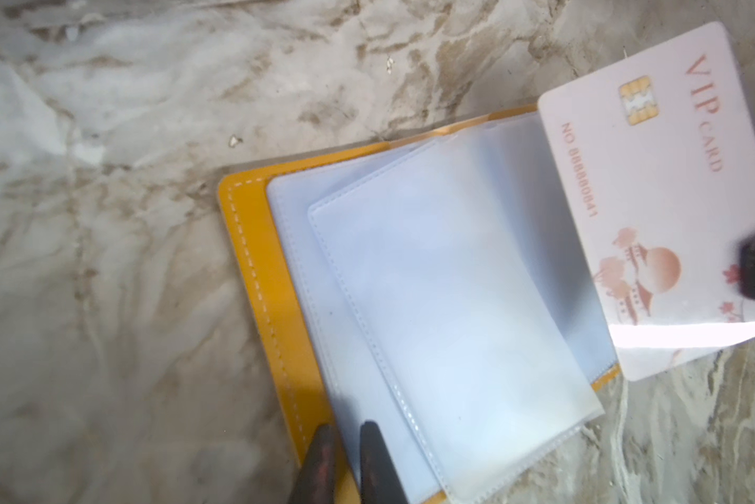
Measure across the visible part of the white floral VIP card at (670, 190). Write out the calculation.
Actual size ~ 8.5 cm
Edge pixels: (628, 58), (720, 346)
Size in the image = sqrt((720 - 628)**2 + (346 - 58)**2) = 302 px
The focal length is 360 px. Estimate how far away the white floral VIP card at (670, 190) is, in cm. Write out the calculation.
Distance = focal length * actual size / size in the image = 360 * 8.5 / 302 = 10.1 cm
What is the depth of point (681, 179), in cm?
10.4
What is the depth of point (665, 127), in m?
0.104
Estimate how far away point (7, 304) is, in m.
0.082
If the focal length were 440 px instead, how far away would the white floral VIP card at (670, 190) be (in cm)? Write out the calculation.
Distance = focal length * actual size / size in the image = 440 * 8.5 / 302 = 12.4 cm
